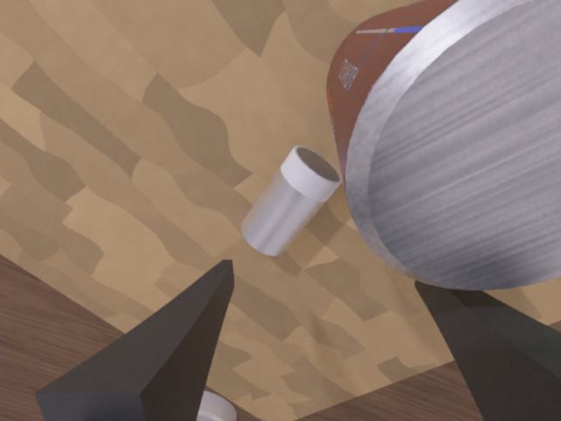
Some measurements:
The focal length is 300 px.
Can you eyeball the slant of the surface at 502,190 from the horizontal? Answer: 0°
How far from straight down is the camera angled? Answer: 31°
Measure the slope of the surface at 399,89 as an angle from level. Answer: 45°
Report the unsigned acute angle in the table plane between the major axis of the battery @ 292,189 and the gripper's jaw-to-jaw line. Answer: 55°
